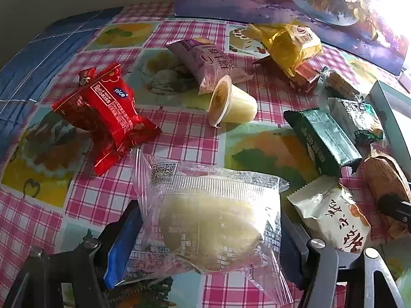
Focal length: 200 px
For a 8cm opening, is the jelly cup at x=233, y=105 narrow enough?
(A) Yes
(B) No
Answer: A
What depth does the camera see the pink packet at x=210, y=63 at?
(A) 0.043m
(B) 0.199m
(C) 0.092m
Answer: B
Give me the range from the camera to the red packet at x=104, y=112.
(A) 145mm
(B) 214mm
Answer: A
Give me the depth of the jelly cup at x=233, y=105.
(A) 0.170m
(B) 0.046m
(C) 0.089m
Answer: A
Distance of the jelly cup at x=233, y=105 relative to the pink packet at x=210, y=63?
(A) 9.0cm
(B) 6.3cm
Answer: B
